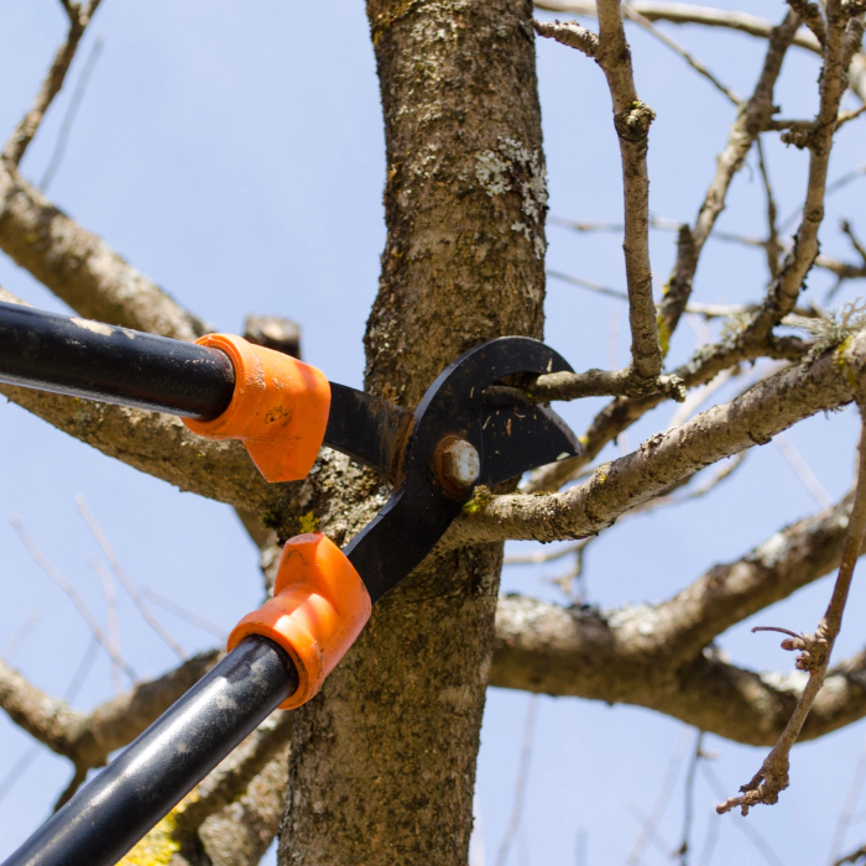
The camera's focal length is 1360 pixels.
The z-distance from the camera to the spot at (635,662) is 82.5 cm.
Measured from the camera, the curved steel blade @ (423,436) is 49.9 cm away.
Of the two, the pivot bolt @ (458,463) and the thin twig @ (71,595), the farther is the thin twig.
